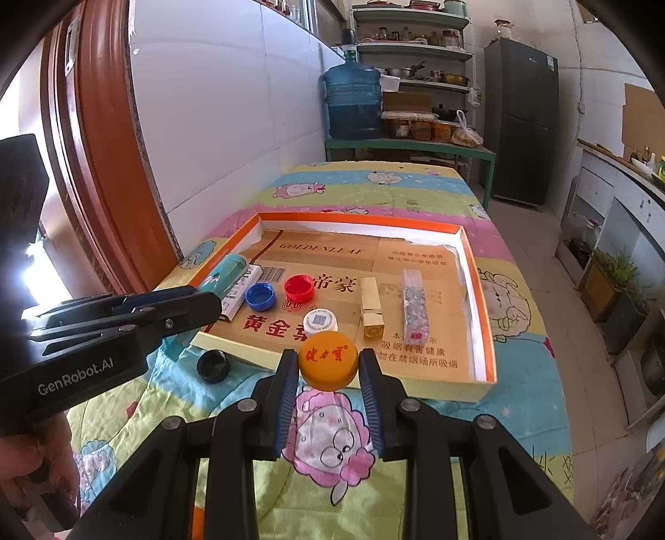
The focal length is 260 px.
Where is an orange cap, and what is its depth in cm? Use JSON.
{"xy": [328, 357], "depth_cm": 11.7}
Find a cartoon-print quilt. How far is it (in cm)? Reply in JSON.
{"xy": [328, 486], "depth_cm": 12.9}
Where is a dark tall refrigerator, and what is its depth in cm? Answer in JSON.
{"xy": [525, 152], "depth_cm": 137.0}
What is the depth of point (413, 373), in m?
0.187
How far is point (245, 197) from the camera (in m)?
0.519
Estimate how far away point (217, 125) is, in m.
0.380
